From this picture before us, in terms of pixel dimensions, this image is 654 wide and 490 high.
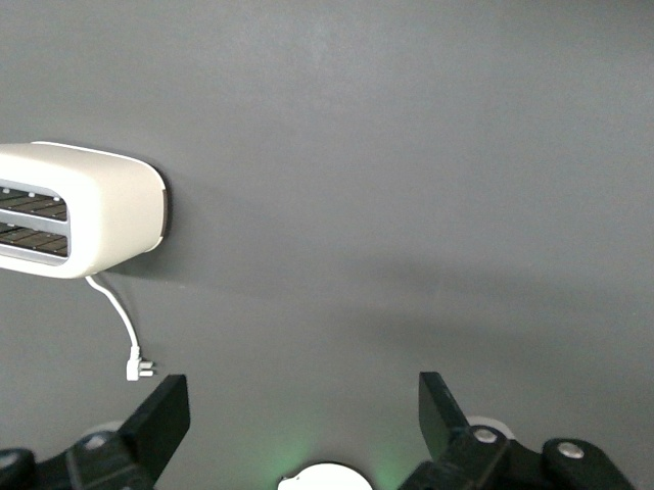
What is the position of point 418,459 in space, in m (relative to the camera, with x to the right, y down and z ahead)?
(0.142, 0.340, 0.634)

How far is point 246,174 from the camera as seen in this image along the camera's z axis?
548mm

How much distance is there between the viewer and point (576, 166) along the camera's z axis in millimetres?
492

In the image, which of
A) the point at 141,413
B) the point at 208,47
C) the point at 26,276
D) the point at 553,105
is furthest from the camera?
the point at 26,276

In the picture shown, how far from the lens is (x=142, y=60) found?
0.526 meters

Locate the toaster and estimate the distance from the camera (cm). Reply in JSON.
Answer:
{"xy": [77, 208], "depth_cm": 41.4}

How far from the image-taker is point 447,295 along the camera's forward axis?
55.7 cm

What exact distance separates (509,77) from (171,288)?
1.809 ft

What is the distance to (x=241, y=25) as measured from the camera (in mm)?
499

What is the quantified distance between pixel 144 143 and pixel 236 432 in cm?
48.4

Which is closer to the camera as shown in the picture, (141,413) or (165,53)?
(141,413)

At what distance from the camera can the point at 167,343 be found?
637mm

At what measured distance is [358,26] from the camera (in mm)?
482

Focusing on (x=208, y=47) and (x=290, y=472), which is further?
(x=290, y=472)

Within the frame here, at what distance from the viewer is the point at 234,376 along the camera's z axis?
0.638 m

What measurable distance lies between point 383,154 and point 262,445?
51.5 centimetres

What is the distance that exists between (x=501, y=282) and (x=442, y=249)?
0.304 feet

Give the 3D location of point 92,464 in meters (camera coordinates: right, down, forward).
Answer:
(-0.059, 0.054, 0.098)
